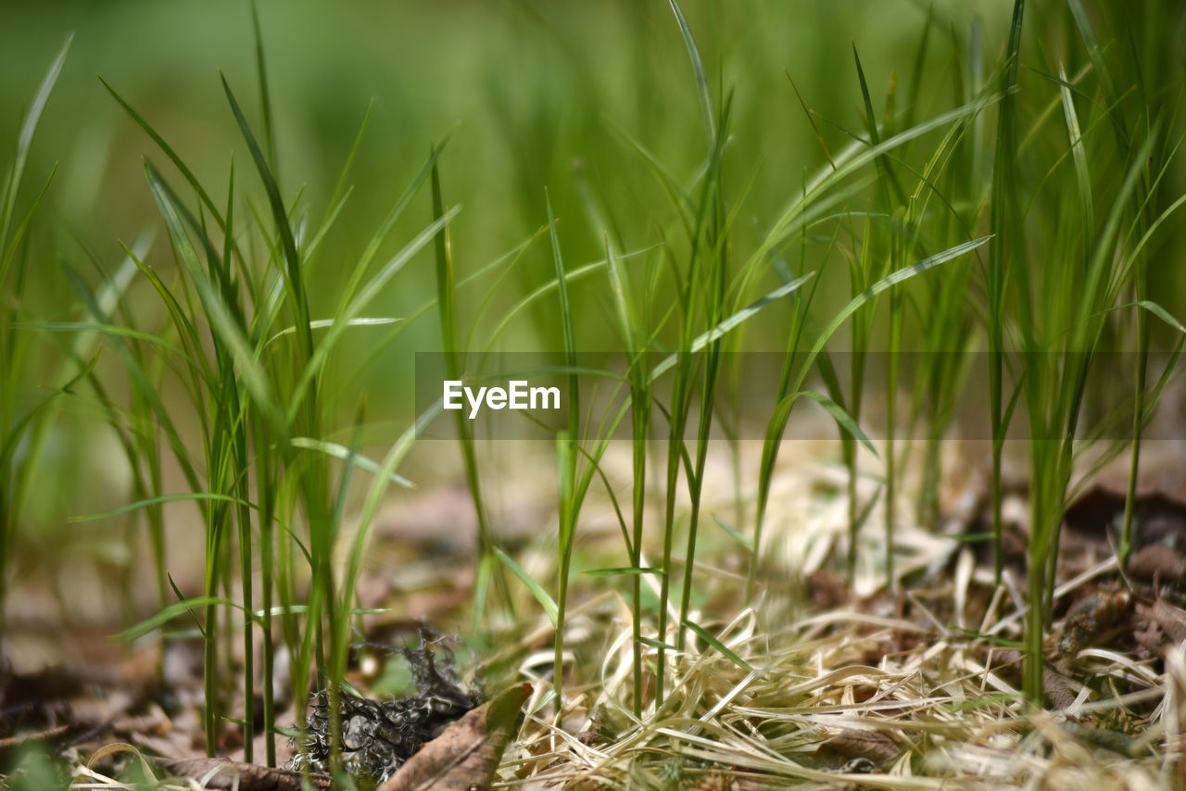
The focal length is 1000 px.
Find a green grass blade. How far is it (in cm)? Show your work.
Position in the image: (530, 586)
Edge pixels: (496, 546), (559, 629)
Apparent size = √((559 - 496)² + (629 - 546)²) = 104 px
Physical size ≈ 2.3 cm
Distance = focal length × physical size / apparent size = 1000 × 2.3 / 104 = 22.1 cm
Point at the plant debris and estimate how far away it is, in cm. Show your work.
Position in the image: (386, 718)
Edge pixels: (295, 768), (458, 677)
Apparent size = √((458 - 295)² + (768 - 677)²) = 187 px
Physical size ≈ 4.1 cm
Distance = focal length × physical size / apparent size = 1000 × 4.1 / 187 = 21.9 cm
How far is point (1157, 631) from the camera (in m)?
0.226
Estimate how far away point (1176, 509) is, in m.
0.258
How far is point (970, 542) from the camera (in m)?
0.278
